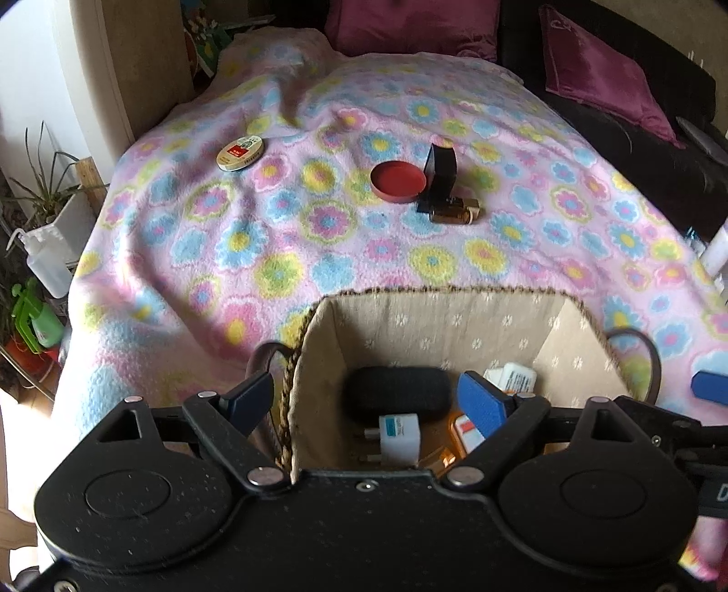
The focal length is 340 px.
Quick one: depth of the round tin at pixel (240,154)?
43.9 centimetres

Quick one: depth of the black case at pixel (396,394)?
26.5 centimetres

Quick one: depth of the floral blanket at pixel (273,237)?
36.9 centimetres

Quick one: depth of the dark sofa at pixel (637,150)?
78.6 centimetres

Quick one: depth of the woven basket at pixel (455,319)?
27.2 centimetres

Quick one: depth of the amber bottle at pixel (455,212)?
40.2 centimetres

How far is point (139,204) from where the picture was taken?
36.9 centimetres

